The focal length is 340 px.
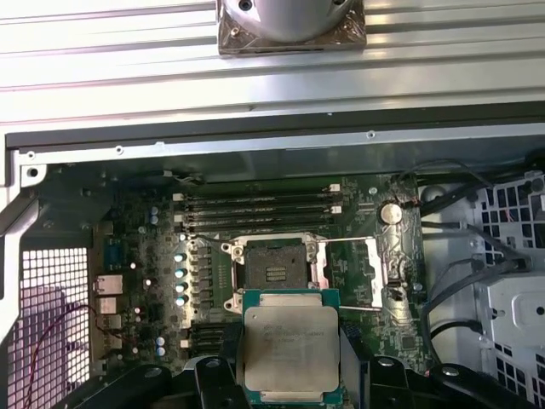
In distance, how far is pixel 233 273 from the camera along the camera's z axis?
31.9 cm

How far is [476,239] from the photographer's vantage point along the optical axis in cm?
33.3

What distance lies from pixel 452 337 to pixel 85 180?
1.175 feet

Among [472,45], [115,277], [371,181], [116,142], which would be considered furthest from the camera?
[472,45]

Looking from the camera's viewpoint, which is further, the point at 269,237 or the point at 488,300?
the point at 269,237

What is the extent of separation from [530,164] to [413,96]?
12.7 cm

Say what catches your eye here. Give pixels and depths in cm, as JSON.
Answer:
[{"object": "cpu cover", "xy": [357, 273], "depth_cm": 32.4}]

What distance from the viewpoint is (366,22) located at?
36.5 centimetres

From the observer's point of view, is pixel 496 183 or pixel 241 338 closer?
pixel 241 338

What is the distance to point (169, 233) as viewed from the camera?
33.0cm

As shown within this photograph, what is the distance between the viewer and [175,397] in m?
0.095

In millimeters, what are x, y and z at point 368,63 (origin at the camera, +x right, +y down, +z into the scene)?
(105, -155, 360)

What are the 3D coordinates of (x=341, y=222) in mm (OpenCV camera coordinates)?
(69, 14, 327)

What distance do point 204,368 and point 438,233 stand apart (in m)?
0.305

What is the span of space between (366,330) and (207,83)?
0.300 meters

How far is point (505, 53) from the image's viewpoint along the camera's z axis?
0.349 m

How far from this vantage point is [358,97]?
355mm

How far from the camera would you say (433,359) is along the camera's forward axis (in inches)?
12.29
